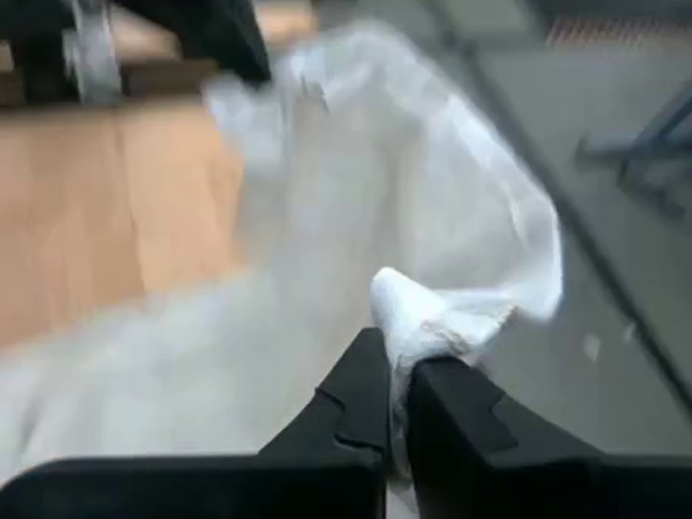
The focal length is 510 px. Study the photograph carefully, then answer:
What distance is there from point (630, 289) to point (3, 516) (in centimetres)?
208.9

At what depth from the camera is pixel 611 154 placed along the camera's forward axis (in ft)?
7.13

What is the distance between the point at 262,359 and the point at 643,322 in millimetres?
1686

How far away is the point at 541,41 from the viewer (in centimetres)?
257.6

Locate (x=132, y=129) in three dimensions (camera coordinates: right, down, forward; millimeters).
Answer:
(-270, -164, 636)

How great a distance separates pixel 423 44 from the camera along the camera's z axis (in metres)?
2.35

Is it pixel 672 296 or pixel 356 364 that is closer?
pixel 356 364

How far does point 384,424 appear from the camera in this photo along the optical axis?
6.7cm

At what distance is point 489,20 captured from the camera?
2571mm

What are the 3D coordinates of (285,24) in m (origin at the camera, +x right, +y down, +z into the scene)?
(-0.096, -0.370, 0.790)

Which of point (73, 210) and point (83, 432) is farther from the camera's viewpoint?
point (73, 210)

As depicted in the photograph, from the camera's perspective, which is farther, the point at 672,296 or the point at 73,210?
the point at 672,296

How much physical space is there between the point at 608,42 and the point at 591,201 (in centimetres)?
122.0

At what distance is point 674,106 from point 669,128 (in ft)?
0.30

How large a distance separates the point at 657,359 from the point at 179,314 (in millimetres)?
1715

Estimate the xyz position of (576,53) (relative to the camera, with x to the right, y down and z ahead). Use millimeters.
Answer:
(1184, -1061, 2578)

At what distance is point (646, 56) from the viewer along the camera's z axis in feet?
8.82

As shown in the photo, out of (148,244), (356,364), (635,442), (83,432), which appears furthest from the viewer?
(635,442)

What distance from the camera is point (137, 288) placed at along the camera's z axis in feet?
1.74

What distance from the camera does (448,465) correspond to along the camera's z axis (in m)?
0.07

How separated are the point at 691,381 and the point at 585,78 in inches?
60.76

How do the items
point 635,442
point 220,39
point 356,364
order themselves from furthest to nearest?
point 635,442, point 220,39, point 356,364

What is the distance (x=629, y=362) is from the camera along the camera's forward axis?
165.4 centimetres
